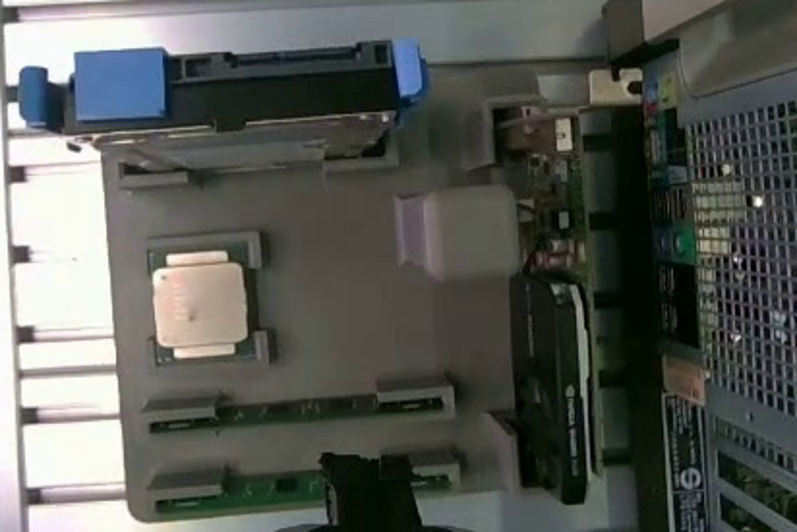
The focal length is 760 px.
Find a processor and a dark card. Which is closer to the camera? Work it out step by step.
Processor: pixel (196, 304), depth ≈ 35.7 cm
Dark card: pixel (558, 385), depth ≈ 30.4 cm
Compare the depths: 30.4 < 35.7
Closer to the camera: dark card
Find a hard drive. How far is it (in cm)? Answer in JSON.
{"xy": [227, 93], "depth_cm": 22.7}
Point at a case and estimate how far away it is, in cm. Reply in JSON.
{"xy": [767, 250], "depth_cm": 27.6}
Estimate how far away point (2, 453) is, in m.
0.374
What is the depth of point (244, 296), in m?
0.358
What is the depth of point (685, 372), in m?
0.341
